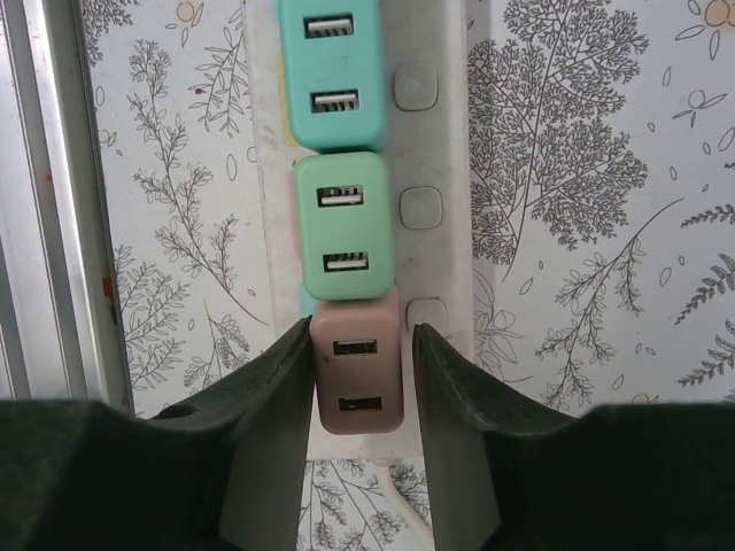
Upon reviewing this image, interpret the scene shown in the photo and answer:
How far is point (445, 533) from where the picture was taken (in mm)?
89

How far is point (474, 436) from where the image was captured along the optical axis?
0.202ft

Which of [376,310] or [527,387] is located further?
[527,387]

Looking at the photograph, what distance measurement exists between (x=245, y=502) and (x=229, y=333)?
152 millimetres

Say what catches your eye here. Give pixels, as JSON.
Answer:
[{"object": "thin white cable", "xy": [388, 480]}]

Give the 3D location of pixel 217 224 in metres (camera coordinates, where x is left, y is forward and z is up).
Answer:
(0.068, 0.201, 0.022)

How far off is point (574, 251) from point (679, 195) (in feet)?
0.16

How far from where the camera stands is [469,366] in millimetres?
103

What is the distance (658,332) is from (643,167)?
0.07m

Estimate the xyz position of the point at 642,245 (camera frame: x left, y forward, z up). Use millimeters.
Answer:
(-117, 192, 12)

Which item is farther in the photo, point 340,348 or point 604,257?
point 604,257

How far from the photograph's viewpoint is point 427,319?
17.2cm

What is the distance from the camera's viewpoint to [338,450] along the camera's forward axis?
0.607ft

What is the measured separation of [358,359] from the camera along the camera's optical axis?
127mm

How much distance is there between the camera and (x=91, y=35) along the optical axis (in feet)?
0.62

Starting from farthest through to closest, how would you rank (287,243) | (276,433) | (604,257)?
1. (604,257)
2. (287,243)
3. (276,433)

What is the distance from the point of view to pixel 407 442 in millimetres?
183

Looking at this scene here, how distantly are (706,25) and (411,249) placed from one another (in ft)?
0.48
